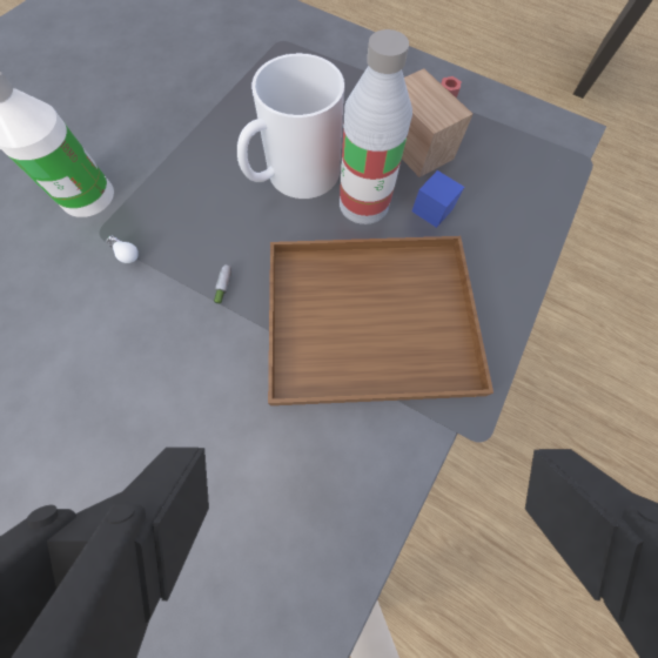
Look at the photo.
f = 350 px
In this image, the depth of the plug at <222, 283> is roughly 0.373 meters.
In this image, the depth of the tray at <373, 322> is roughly 0.369 meters.
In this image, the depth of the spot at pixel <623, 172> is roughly 1.582 meters.
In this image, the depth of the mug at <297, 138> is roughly 0.348 meters.
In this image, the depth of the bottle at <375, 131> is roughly 0.300 meters.
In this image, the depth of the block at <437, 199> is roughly 0.385 meters.
